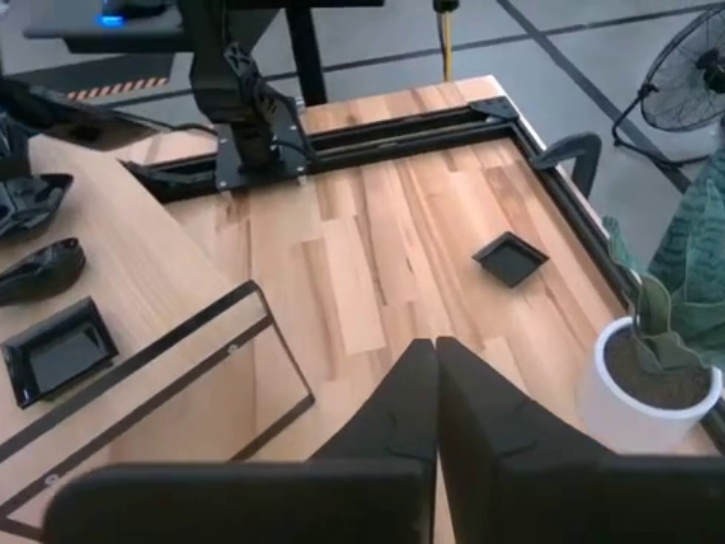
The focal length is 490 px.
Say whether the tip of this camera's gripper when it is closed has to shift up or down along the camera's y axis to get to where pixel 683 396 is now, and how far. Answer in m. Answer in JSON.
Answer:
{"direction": "down", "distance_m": 0.076}

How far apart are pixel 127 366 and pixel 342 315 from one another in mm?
261

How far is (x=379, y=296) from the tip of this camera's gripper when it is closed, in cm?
43.6

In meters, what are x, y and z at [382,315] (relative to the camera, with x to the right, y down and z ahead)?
(0.023, 0.046, 0.528)

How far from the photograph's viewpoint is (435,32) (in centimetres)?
289.0

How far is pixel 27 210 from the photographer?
427 millimetres

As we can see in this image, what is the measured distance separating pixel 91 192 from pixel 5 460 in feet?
0.90

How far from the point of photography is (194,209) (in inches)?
26.95

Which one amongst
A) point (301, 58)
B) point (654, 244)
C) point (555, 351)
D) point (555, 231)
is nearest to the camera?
point (555, 351)

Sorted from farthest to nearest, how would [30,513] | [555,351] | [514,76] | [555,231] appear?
[514,76] → [555,231] → [555,351] → [30,513]

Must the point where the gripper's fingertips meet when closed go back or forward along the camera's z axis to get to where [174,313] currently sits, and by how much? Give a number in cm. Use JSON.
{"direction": "forward", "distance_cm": 26.1}

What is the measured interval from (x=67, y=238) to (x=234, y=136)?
31.3cm

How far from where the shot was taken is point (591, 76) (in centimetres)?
242.3

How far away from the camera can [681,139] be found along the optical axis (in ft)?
6.50

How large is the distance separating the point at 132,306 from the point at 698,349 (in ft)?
1.34

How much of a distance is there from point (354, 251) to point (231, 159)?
0.25 metres

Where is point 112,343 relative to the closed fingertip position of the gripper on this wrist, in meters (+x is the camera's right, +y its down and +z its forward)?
(-0.184, 0.029, 0.229)

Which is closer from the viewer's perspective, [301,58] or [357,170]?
[357,170]

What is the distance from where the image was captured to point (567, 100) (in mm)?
2293

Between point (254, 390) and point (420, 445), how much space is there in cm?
44.8

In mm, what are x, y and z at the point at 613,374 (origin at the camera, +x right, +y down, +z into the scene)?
(201, 81, 378)

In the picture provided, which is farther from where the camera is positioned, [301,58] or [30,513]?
[301,58]

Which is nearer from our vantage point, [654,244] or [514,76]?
[654,244]

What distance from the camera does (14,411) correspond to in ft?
1.06

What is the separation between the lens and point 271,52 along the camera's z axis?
9.196 feet

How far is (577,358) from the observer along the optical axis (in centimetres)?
46.6

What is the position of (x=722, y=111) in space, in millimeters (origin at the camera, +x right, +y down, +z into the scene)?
(1421, -635, 1843)
